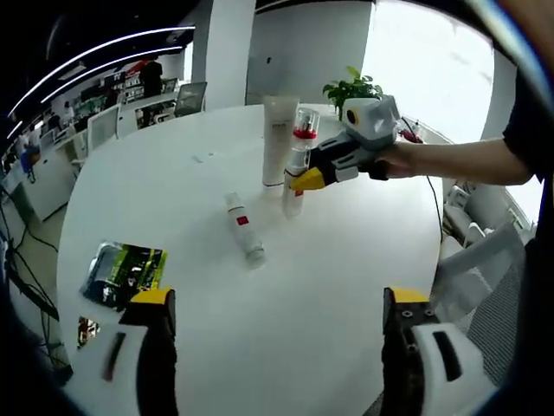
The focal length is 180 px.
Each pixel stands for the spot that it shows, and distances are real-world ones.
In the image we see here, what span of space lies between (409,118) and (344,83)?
163.5 centimetres

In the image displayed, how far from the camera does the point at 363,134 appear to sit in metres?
0.223

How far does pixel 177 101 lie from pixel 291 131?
2.121 m

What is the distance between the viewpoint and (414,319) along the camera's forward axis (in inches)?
2.36

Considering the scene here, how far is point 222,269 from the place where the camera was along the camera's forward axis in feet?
0.750

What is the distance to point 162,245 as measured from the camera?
0.784 ft

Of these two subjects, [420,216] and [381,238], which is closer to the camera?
[381,238]

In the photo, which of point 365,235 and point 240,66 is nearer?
point 365,235

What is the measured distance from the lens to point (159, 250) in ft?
0.757

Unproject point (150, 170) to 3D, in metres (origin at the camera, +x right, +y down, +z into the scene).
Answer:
(-0.347, -0.101, 0.391)

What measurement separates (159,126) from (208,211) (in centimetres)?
72.5

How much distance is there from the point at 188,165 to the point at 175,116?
1.850 m

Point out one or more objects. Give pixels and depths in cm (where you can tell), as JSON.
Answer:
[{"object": "tall white tube", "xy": [279, 138], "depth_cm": 27.1}, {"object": "round white table", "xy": [346, 259], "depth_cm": 26.2}, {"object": "potted plant", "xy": [350, 86], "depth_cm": 78.6}, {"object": "small clear-capped bottle", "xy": [295, 193]}, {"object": "red band", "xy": [305, 133]}, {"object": "red label", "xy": [241, 219], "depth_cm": 26.2}]

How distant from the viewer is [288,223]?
0.308m

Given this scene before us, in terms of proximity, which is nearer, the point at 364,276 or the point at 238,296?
the point at 238,296

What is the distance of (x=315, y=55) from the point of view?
2.029 meters

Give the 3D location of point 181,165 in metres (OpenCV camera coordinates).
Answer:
(-0.256, -0.109, 0.415)

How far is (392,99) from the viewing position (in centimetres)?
17.5
